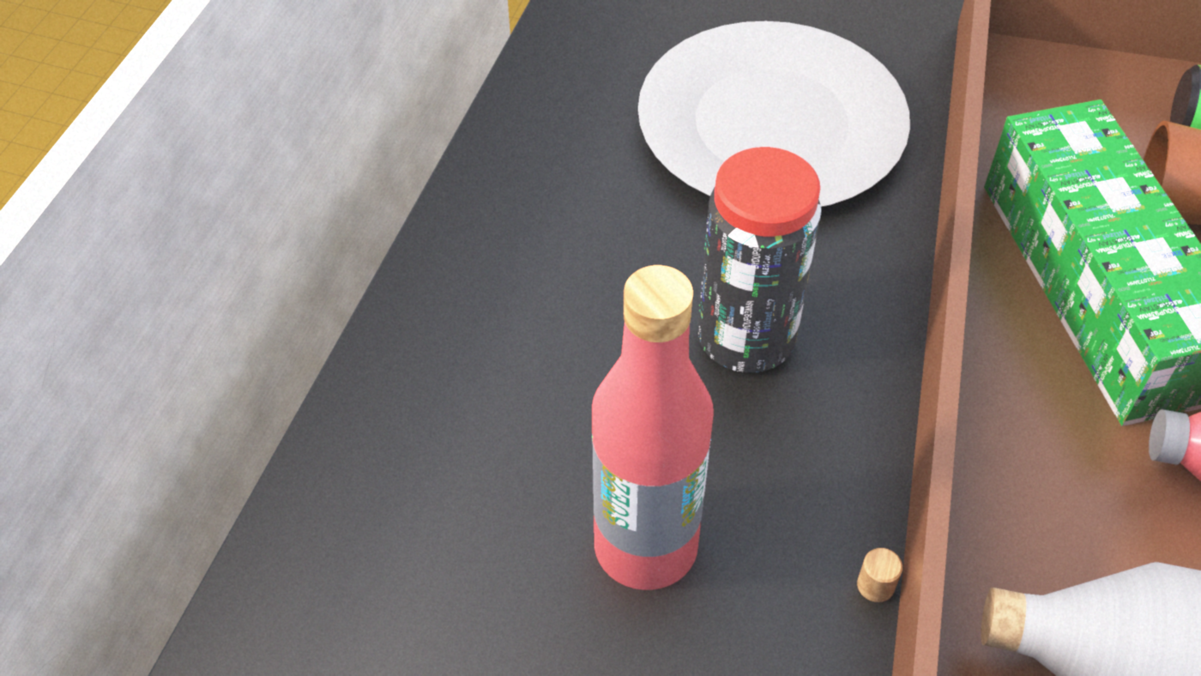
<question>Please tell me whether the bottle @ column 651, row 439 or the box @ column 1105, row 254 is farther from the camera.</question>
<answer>the box</answer>
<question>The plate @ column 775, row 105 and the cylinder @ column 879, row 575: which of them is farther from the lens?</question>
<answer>the plate</answer>
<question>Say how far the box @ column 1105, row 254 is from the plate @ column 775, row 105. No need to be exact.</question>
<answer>about 278 millimeters</answer>
